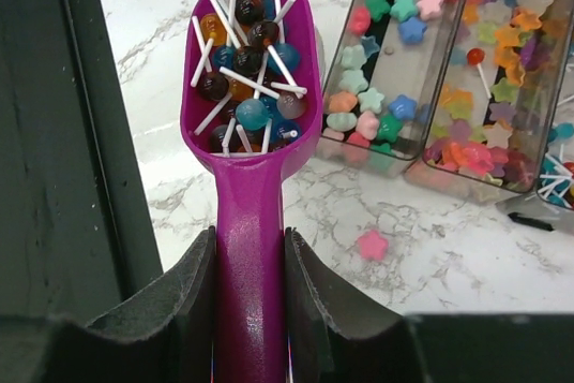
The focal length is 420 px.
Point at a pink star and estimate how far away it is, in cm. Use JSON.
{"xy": [372, 242], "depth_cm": 33.2}
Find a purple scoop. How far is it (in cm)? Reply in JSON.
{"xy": [251, 339], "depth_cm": 11.9}
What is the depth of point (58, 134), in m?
0.38
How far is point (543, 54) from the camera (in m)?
0.33
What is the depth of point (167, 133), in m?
0.38
